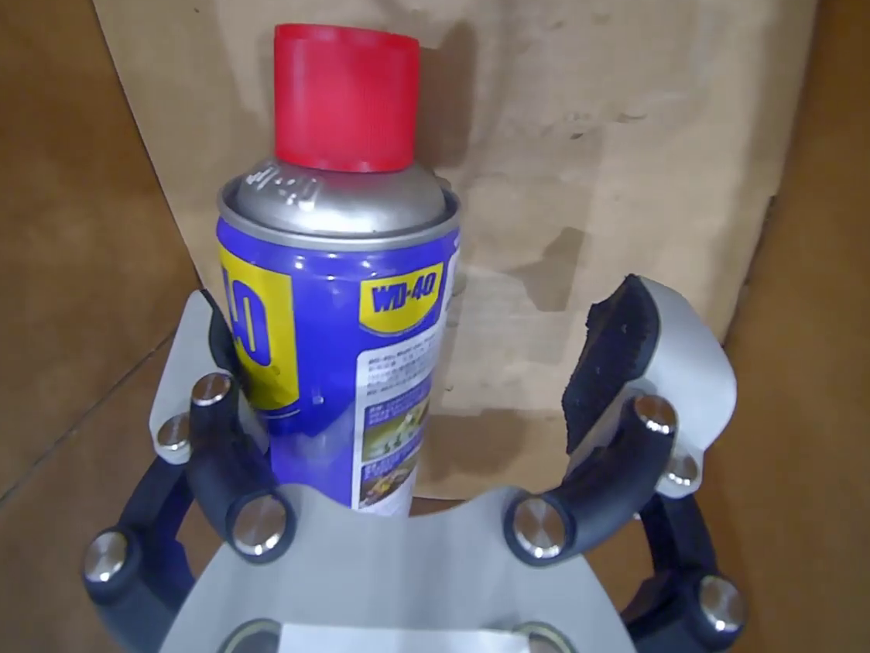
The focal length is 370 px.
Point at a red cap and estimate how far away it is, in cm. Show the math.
Location: (347, 98)
Edges: (343, 171), (347, 27)
Size in the image = √((347 − 343)² + (171 − 27)²) = 144 px
Real size ≈ 2.7 cm
Distance = focal length × real size / size in the image = 370 × 2.7 / 144 = 6.9 cm
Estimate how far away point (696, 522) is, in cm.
6.8
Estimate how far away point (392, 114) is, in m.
0.078
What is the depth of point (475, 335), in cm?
15.5
